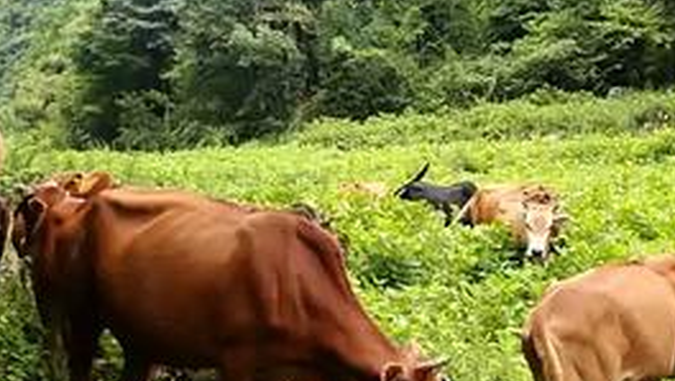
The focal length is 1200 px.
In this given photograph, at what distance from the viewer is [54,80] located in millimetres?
63451

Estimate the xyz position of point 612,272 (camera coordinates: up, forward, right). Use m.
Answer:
(-0.50, 7.23, 1.68)

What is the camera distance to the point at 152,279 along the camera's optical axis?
22.2 feet

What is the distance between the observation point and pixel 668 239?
1227 centimetres

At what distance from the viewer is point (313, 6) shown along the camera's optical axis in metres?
54.1

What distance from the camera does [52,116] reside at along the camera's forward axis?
60324 mm

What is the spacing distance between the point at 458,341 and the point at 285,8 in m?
44.0

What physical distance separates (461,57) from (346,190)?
3171 centimetres

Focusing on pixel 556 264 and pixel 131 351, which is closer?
pixel 131 351

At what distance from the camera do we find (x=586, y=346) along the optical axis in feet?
21.8

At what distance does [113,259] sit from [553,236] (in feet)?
21.9

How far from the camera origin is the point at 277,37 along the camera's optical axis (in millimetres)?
49142

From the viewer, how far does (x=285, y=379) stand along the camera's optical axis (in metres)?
6.64

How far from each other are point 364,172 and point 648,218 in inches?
480

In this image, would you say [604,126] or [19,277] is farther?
[604,126]

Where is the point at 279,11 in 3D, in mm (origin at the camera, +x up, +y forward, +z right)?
(7685, 51795, -2438)

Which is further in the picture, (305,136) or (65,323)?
(305,136)

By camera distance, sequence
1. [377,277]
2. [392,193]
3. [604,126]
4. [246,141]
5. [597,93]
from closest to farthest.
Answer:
[377,277] → [392,193] → [604,126] → [597,93] → [246,141]

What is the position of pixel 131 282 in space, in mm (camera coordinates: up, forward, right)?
(-517, 6853, -1151)

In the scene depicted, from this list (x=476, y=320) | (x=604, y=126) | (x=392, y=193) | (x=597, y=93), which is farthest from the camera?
(x=597, y=93)

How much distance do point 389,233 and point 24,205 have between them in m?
4.16

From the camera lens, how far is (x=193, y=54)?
51275mm

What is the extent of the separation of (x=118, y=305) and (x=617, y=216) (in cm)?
819
